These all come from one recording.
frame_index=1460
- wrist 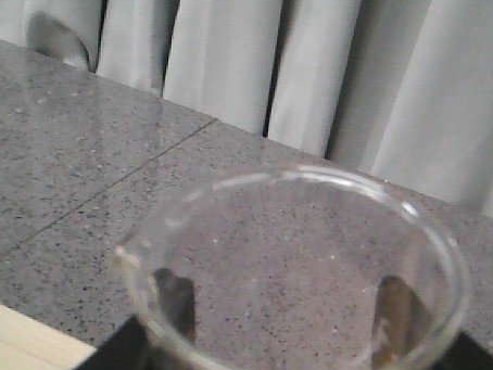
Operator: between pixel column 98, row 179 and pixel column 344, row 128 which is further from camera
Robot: pixel column 344, row 128
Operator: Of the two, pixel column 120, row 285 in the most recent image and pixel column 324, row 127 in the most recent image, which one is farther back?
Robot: pixel column 324, row 127 in the most recent image
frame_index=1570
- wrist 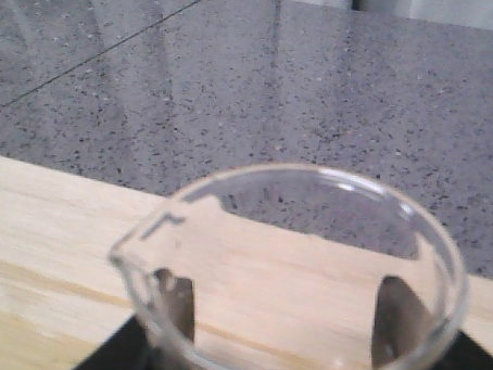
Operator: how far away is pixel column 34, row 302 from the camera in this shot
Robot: 5.9 inches
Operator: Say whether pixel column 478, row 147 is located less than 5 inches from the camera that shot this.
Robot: no
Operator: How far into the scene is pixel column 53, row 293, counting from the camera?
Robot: 6.0 inches
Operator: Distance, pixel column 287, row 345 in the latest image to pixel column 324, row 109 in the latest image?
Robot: 7.1 inches
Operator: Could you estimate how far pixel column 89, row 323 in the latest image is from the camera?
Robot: 5.7 inches
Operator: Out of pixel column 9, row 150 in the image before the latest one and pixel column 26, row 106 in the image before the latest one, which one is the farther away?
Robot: pixel column 26, row 106 in the image before the latest one
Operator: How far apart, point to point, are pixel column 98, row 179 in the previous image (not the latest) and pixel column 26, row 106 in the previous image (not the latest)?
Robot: 5.5 inches
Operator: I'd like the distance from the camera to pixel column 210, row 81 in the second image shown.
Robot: 12.6 inches
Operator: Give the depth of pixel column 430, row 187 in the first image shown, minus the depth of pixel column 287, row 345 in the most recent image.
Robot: 14.2 inches
